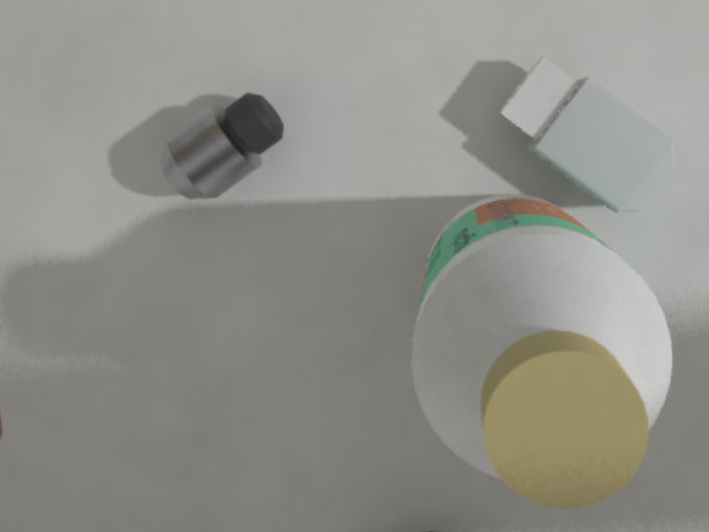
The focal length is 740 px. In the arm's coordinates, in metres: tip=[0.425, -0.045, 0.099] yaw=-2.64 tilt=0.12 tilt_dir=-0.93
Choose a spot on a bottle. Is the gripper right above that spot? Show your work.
Bottle: pixel (539, 352)
Going straight down, the gripper lands at: (442, 288)
Error right in the picture ≈ 0.019 m
Error up in the picture ≈ -0.003 m
Picture right, in the arm's axes = (cos(yaw), sin(yaw)) = (cos(-2.64), sin(-2.64)) = (-0.877, -0.481)
Picture up, in the arm's axes = (-sin(yaw), cos(yaw)) = (0.481, -0.877)
Move = error right · picture right + error up · picture up = 0.019 · (-0.877, -0.481) + (-0.003) · (0.481, -0.877) = (-0.018, -0.007) m
Target = tip + move = (0.425, -0.045) + (-0.018, -0.007) = (0.407, -0.052) m
Length of the move = √((-0.018)² + (-0.007)²) = 0.019 m
Lined up (within 0.02 m)? 0.019 < 0.02, so yes
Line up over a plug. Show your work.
Plug: pixel (220, 147)
Going straight down, the gripper lands at: (442, 288)
Error right in the picture ≈ -0.071 m
Error up in the picture ≈ 0.028 m
Picture right, in the arm's axes = (cos(yaw), sin(yaw)) = (cos(-2.64), sin(-2.64)) = (-0.877, -0.481)
Picture up, in the arm's axes = (-sin(yaw), cos(yaw)) = (0.481, -0.877)
Move = error right · picture right + error up · picture up = -0.071 · (-0.877, -0.481) + 0.028 · (0.481, -0.877) = (0.076, 0.010) m
Target = tip + move = (0.425, -0.045) + (0.076, 0.010) = (0.501, -0.035) m
Length of the move = √(0.076² + 0.010²) = 0.077 m
Lined up before moving (within 0.02 m)? 0.077 ≥ 0.02, so no
